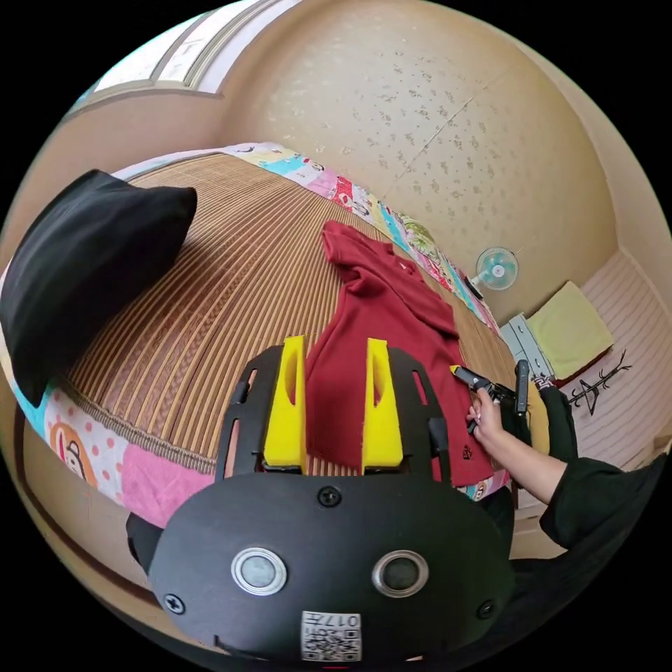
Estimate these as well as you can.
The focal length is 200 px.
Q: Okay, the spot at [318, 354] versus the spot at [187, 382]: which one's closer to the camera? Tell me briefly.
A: the spot at [187, 382]
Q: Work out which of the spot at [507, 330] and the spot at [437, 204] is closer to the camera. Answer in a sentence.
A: The closer one is the spot at [437, 204].
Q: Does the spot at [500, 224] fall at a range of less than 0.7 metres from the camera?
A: Nope
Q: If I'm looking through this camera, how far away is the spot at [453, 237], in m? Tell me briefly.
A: Depth: 1.54 metres.
